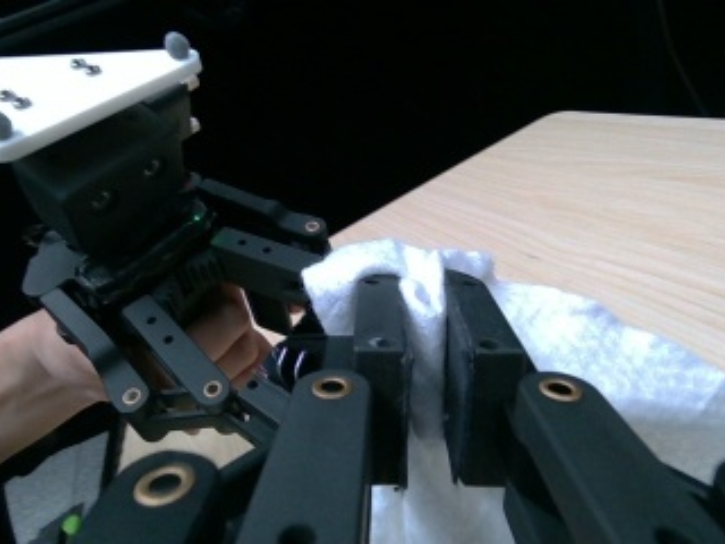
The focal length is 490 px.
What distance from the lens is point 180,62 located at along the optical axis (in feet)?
0.445

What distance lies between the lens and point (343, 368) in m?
0.081

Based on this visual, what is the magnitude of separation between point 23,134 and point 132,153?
2.8 centimetres

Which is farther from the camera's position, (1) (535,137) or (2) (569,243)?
(1) (535,137)

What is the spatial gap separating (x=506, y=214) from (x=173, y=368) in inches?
14.78

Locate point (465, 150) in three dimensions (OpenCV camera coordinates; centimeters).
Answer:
(21.4, -25.1, 101.7)

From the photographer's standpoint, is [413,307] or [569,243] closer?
[413,307]

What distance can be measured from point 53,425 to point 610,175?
0.462 m

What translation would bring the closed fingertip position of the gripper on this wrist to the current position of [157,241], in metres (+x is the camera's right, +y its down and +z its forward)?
(-0.078, -0.017, 0.051)

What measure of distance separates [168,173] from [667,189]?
39.3 centimetres

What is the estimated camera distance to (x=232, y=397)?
0.136 meters

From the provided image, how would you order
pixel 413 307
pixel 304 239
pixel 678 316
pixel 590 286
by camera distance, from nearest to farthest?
pixel 413 307 < pixel 304 239 < pixel 678 316 < pixel 590 286

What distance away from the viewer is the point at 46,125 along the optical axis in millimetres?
118

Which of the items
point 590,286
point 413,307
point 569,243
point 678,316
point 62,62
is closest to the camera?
point 413,307

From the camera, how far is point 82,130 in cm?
13.7

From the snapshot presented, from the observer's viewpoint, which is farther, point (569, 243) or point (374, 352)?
point (569, 243)

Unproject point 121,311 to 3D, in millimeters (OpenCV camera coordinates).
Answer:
(-76, 13, 156)

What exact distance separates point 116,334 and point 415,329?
113 mm

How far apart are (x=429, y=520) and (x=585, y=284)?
28.7cm

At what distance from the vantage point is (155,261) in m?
0.162

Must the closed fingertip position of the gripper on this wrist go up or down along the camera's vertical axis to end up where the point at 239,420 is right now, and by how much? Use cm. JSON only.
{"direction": "down", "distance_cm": 3.5}

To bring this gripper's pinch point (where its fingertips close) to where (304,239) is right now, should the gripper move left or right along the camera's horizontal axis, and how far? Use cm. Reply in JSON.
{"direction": "left", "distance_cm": 3.0}

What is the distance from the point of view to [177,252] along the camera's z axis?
0.167m

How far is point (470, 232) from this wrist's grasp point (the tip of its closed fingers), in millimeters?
352

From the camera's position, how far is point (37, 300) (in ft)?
0.511

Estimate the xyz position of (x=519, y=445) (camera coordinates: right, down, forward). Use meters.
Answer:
(0.022, 0.024, 0.067)

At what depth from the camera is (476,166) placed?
22.68 inches
